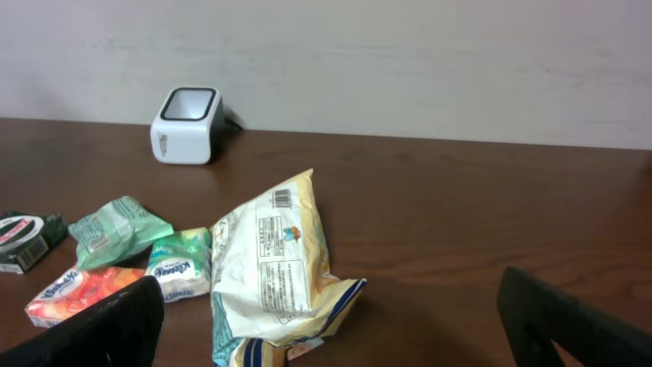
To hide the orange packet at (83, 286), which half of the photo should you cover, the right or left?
Left.

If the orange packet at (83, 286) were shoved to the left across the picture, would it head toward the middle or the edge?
The edge.

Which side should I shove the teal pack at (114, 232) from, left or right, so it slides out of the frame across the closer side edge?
Right.

